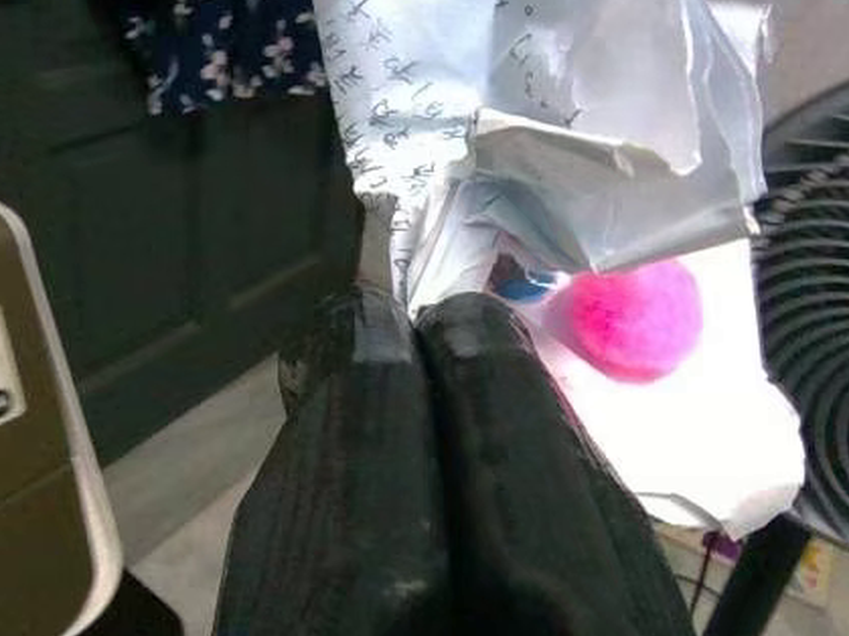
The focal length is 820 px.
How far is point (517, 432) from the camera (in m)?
0.07
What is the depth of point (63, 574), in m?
0.37
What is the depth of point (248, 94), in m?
1.05
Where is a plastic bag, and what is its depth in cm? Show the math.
Location: (542, 84)
Endpoints: (334, 102), (706, 4)
Span in pixels = √((706 − 334)² + (102 − 4)²) = 385 px
Actual span ≈ 5.8 cm
Depth = focal length × actual span / span in pixels = 820 × 5.8 / 385 = 12.4 cm
